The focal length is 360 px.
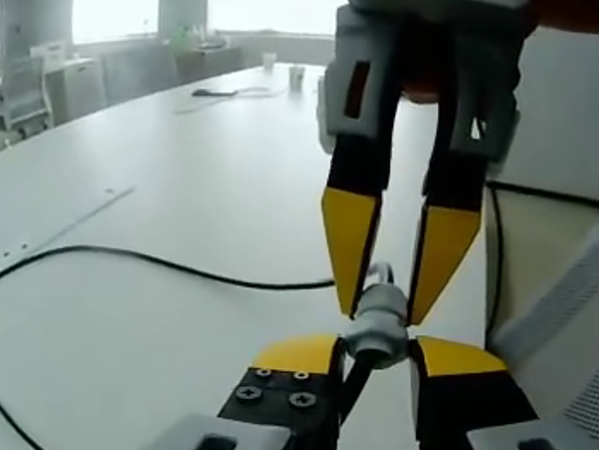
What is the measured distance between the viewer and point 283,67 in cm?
190.4

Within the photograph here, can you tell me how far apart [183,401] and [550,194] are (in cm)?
266.1

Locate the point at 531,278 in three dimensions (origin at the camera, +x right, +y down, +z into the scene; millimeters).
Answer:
(1133, 303, 1531)

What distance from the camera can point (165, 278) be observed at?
0.413 meters

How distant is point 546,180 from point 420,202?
2.170m

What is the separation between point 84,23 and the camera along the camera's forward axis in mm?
3535

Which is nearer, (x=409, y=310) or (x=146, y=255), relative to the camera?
(x=409, y=310)

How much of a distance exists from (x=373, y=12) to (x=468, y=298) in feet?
1.095

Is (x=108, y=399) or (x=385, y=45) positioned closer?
(x=385, y=45)

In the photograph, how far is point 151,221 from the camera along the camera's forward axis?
0.519 m

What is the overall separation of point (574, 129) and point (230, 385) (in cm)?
253.2

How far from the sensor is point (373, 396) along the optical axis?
0.281 metres

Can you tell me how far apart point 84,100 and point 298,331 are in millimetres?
3691

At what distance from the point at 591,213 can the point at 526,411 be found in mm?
2830

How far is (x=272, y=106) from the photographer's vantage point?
3.649 ft

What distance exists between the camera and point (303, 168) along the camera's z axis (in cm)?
68.8

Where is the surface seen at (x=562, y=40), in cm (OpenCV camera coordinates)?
(161.0, -114.1, 160.1)

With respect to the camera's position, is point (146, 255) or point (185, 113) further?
point (185, 113)

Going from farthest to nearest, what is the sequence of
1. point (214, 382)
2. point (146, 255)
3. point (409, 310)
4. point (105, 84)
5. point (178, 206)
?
point (105, 84)
point (178, 206)
point (146, 255)
point (214, 382)
point (409, 310)

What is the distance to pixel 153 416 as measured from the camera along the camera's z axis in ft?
0.847

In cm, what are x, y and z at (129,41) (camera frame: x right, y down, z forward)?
(-193.3, -182.5, 322.3)

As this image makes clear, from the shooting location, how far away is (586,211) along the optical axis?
202.7 centimetres

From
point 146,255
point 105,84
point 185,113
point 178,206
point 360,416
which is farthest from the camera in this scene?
point 105,84
